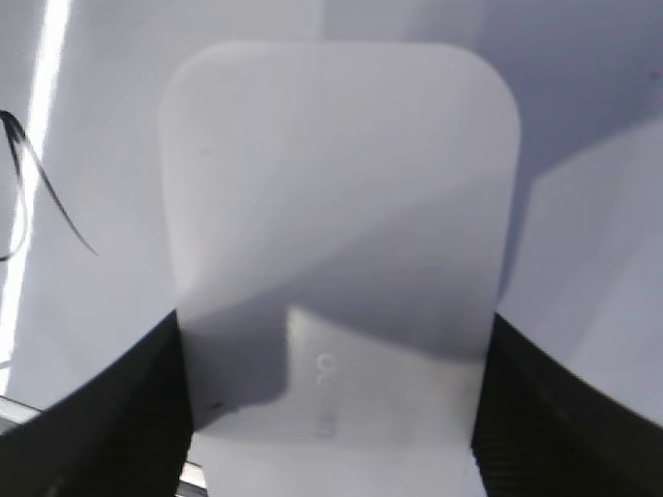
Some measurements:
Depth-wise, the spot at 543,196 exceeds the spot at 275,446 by 5.3 centimeters.
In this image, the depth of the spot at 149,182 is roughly 18.1 centimeters.
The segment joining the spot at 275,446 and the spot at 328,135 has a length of 7.1 centimeters.
